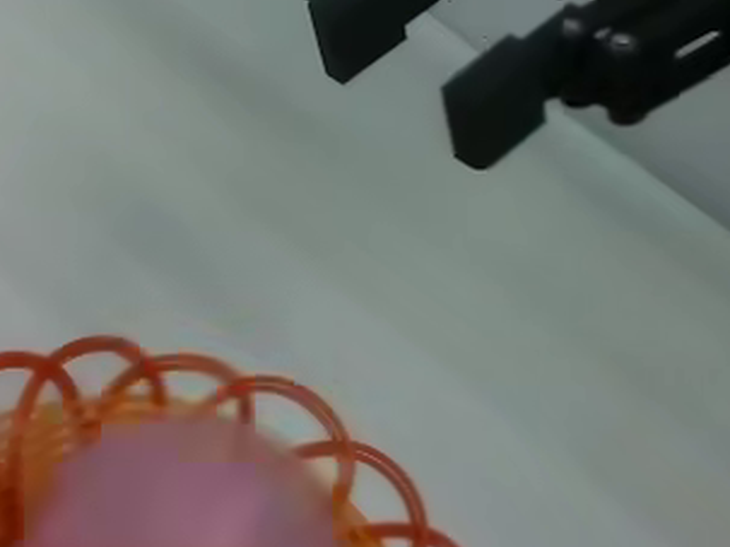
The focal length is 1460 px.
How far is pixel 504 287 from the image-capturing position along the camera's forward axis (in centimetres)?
60.4

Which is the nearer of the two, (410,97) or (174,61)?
(174,61)

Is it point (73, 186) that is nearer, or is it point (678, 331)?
point (73, 186)

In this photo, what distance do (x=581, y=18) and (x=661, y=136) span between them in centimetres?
63.0

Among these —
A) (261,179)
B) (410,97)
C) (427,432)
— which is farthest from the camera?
(410,97)

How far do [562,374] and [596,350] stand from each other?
0.040m

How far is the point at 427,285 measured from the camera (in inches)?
22.44

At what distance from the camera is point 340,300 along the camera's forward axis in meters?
0.523

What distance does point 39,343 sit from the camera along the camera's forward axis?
1.352ft

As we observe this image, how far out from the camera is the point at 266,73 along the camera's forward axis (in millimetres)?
673

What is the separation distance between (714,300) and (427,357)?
0.807ft

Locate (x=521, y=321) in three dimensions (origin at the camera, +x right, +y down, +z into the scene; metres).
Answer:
(0.062, 0.019, 0.585)

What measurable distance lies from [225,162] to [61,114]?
0.228ft

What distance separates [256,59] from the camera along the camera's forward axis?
0.683 metres

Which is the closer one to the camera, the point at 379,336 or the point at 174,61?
the point at 379,336

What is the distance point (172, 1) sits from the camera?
690 millimetres

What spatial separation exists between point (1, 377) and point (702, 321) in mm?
389

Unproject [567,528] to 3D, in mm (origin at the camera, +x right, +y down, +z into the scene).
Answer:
(64, 81, 473)

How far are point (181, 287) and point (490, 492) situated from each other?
0.387 ft

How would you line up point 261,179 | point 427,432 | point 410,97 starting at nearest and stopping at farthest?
point 427,432 → point 261,179 → point 410,97

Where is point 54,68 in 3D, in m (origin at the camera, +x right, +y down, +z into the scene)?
(-0.120, -0.079, 0.562)

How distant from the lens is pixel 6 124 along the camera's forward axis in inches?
19.92

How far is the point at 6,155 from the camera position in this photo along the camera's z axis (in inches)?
19.24
